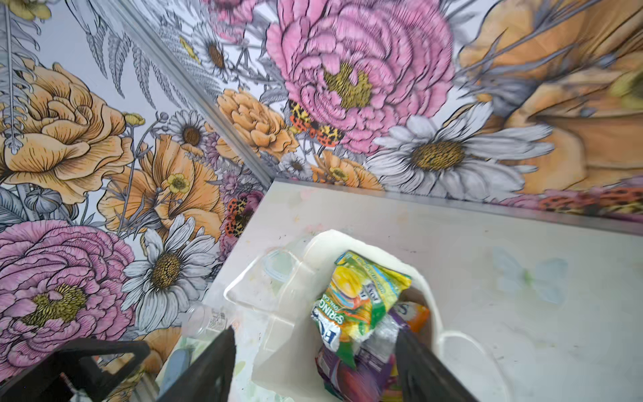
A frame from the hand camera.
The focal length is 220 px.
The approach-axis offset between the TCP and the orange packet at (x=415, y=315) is 17.7 centimeters.
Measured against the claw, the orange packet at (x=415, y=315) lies right.
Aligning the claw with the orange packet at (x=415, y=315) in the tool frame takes 15.6 centimeters to the right and 19.6 centimeters down.
